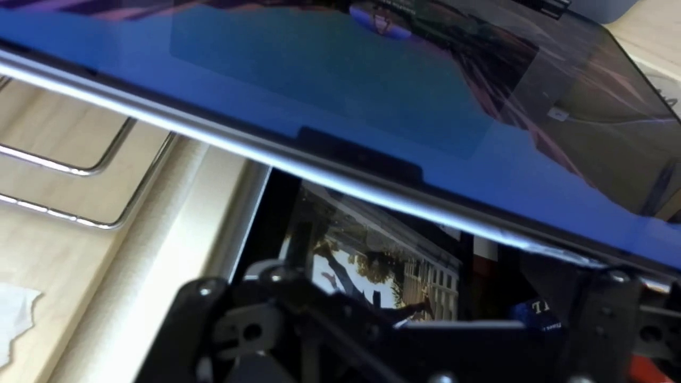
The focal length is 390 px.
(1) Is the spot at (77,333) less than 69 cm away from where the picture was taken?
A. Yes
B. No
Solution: A. Yes
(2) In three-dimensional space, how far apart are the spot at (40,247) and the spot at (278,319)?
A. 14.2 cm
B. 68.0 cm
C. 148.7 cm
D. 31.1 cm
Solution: D. 31.1 cm
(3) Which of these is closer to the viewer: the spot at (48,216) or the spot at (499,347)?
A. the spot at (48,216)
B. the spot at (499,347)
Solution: B. the spot at (499,347)
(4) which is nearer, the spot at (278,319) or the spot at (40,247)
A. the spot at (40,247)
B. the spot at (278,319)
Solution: B. the spot at (278,319)
